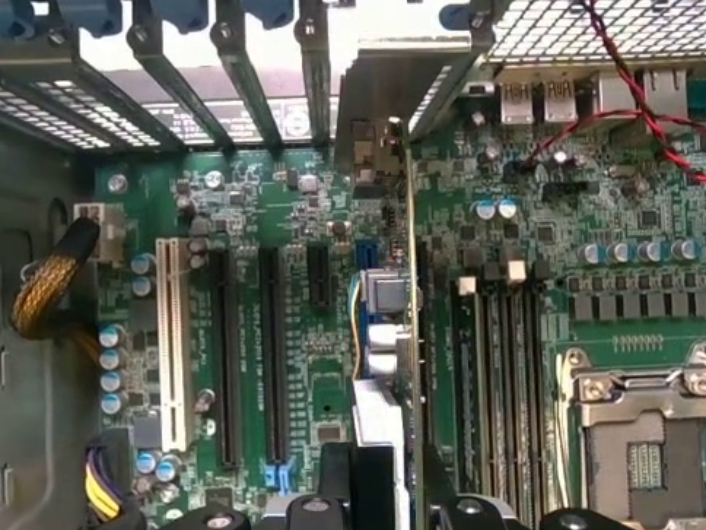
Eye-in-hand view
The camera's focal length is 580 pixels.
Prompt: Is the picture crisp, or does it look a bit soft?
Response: A bit soft

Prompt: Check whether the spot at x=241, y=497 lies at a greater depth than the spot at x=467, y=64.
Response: yes

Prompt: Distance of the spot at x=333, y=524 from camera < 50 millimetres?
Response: no

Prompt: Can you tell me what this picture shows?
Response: It looks down into an open computer case with a green circuit board, expansion slots, an upright card, memory slots and a processor socket, with dark gripper parts along the bottom edge.

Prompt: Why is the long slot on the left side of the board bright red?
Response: It's actually white or cream, not red.

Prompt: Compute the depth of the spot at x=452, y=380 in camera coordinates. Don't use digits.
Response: two hundred forty-eight millimetres

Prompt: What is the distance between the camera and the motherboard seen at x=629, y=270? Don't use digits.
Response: two hundred fifty-one millimetres

